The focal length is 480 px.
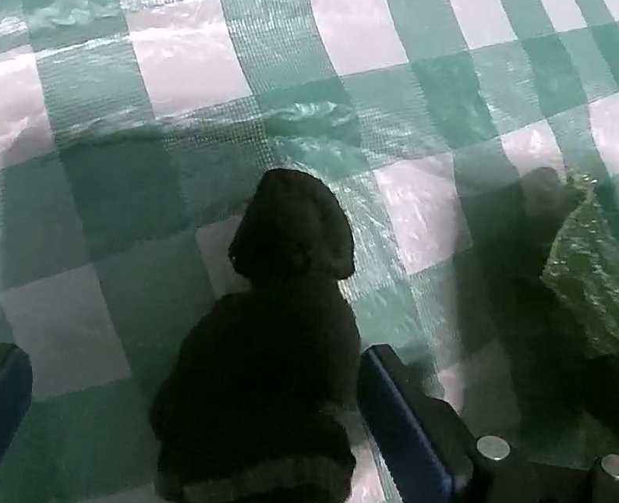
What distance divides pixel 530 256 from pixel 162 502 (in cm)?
15.3

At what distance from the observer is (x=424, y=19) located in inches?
6.28

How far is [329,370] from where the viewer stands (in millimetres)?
107

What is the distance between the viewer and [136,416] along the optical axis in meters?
0.123

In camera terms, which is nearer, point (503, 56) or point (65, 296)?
point (65, 296)

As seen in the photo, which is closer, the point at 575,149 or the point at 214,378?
the point at 214,378

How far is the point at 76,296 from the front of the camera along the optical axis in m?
0.121

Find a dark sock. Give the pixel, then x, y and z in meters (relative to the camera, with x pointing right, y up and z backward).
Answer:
(265, 364), at (-0.009, -0.025, -0.102)

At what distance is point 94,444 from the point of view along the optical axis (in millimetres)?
118

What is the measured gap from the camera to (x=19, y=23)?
113 millimetres

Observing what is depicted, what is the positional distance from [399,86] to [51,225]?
0.398 feet

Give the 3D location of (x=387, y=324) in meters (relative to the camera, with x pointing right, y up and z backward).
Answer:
(0.025, -0.023, -0.150)

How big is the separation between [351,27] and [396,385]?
115mm

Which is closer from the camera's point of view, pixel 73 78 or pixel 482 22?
pixel 73 78

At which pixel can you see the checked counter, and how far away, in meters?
(359, 21), 0.150 meters

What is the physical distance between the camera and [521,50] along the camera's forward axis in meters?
0.176

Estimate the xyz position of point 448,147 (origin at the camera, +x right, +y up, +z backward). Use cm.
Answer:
(5.0, 3.5, -16.2)

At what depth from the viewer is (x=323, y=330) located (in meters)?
0.108

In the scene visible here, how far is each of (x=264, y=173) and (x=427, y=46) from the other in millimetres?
83
